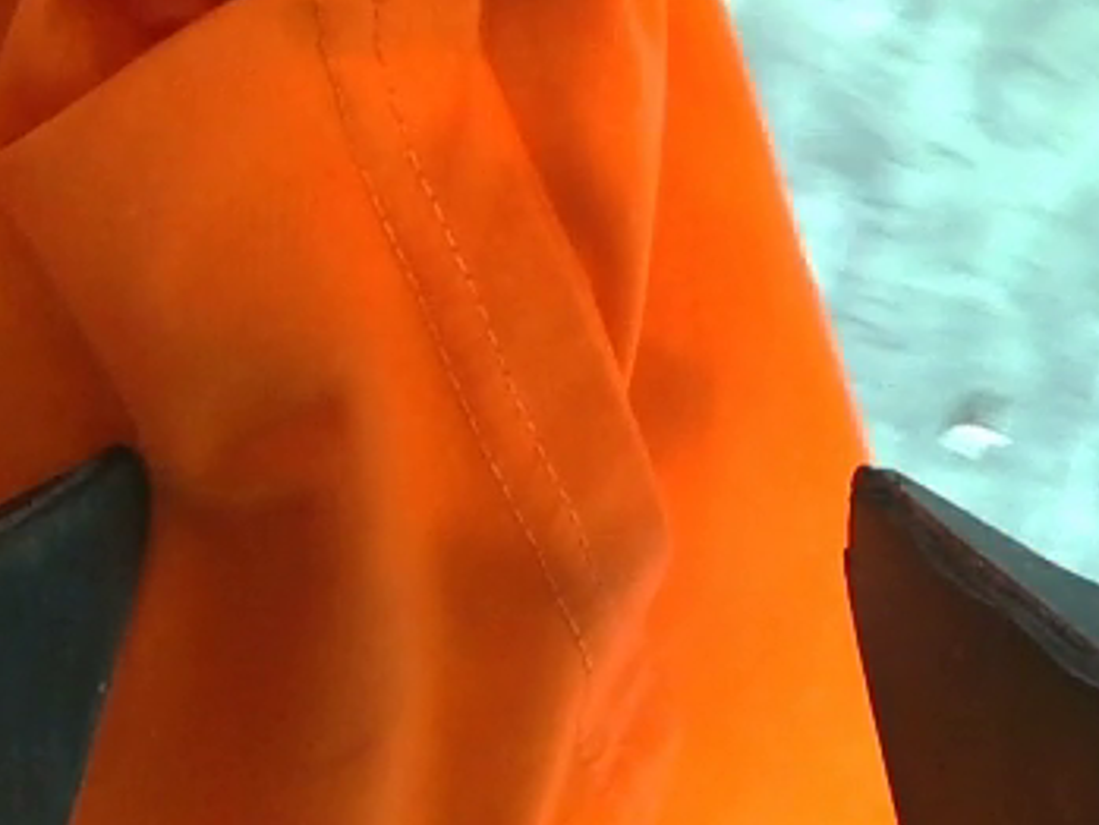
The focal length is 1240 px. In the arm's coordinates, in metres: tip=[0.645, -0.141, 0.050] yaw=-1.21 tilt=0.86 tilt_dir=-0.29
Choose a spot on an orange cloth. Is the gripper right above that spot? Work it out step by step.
Orange cloth: pixel (294, 136)
Where the gripper would land: (480, 484)
Error right in the picture ≈ -0.021 m
Error up in the picture ≈ 0.042 m
Picture right, in the arm's axes = (cos(yaw), sin(yaw)) = (cos(-1.21), sin(-1.21)) = (0.353, -0.936)
Picture up, in the arm's axes = (-sin(yaw), cos(yaw)) = (0.936, 0.353)
Move = error right * picture right + error up * picture up = -0.021 * (0.353, -0.936) + 0.042 * (0.936, 0.353) = (0.032, 0.034) m
Goal = tip + move = (0.645, -0.141) + (0.032, 0.034) = (0.677, -0.107) m
Distance to move = sqrt(0.032^2 + 0.034^2) = 0.047 m
Lined up (within 0.02 m)? 0.047 >= 0.02, so no
